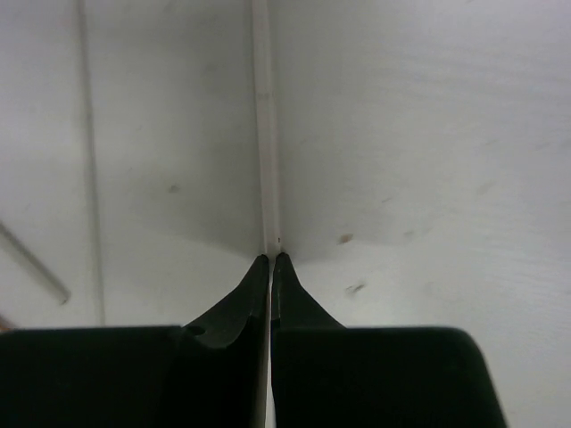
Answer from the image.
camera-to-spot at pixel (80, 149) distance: 13.4 centimetres.
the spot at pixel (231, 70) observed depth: 11.1 centimetres.
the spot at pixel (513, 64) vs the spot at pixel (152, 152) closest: The spot at pixel (513, 64).
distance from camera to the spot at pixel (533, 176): 11.6 centimetres.
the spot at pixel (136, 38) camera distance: 10.9 centimetres.
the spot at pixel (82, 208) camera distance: 15.0 centimetres.
